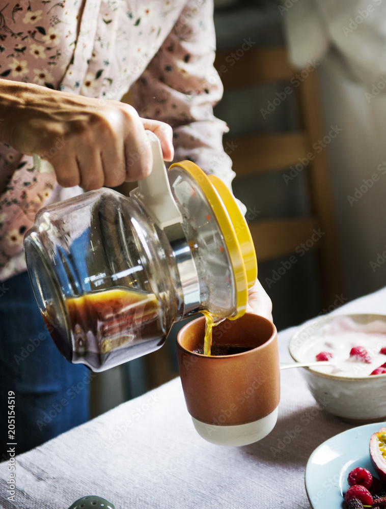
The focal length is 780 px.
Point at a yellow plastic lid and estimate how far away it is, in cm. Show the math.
Position in the image: (229, 231)
Endpoints: (190, 161), (245, 310)
Size in the image = sqrt((245 - 190)^2 + (310 - 161)^2) = 159 px
Actual size: about 11.3 cm
Depth = focal length * actual size / size in the image = 780 * 11.3 / 159 = 55.4 cm
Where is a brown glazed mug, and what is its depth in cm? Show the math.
Position in the image: (231, 379)
Endpoints: (227, 320), (236, 445)
Size in the image = sqrt((236 - 227)^2 + (445 - 320)^2) = 125 px
Actual size: about 9.6 cm
Depth = focal length * actual size / size in the image = 780 * 9.6 / 125 = 59.9 cm
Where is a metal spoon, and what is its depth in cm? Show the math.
Position in the image: (305, 364)
Endpoints: (280, 366), (334, 363)
Size in the image = sqrt((334 - 280)^2 + (366 - 363)^2) = 54 px
Actual size: about 4.8 cm
Depth = focal length * actual size / size in the image = 780 * 4.8 / 54 = 69.3 cm
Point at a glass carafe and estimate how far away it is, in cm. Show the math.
Position in the image: (138, 262)
Endpoints: (38, 305), (242, 218)
Size in the image = sqrt((242 - 38)^2 + (305 - 218)^2) = 222 px
Actual size: about 16.0 cm
Depth = focal length * actual size / size in the image = 780 * 16.0 / 222 = 56.2 cm
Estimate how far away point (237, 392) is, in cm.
58.8
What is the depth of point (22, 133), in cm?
57.2
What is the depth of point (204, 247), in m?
0.56
